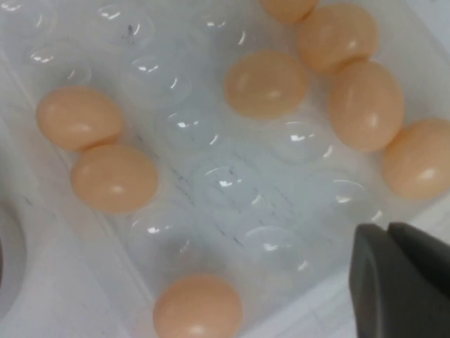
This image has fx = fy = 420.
**Question:** Set the gripper width for the egg at [77, 117]: how wide is it (cm)? No need to be exact. Spell it out.
**Answer:** five centimetres

